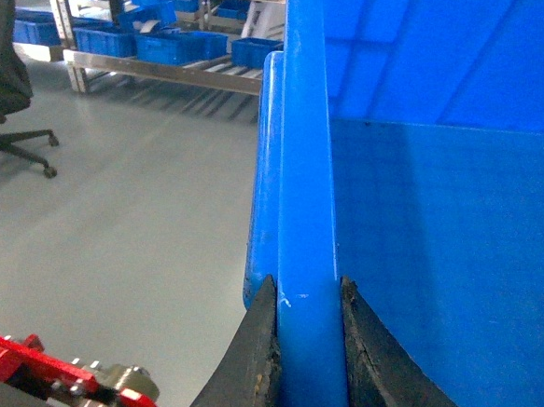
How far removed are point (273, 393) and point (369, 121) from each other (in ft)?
0.941

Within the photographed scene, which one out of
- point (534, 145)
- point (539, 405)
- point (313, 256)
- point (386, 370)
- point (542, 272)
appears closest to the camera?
point (386, 370)

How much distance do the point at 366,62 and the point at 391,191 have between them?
0.325ft

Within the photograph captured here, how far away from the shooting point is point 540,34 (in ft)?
0.787

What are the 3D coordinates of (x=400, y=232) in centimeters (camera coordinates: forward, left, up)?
(28.0, -9.6, -2.2)

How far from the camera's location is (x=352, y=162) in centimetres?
30.5

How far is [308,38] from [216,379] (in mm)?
122

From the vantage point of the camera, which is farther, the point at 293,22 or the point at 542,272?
the point at 542,272

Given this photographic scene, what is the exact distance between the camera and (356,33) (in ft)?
0.809

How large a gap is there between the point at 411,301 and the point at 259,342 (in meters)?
0.209

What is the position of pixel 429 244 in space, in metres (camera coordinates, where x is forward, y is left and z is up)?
(0.277, -0.116, -0.030)

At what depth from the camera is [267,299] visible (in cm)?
8.5

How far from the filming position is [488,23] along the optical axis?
9.18 inches

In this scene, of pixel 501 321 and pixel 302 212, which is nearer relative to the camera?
pixel 302 212

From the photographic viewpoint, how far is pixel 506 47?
0.807 ft

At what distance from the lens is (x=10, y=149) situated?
2021 mm

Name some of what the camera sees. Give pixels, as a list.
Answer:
- shelf (167, 70)
- office chair (0, 84)

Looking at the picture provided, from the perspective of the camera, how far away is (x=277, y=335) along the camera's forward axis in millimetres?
83
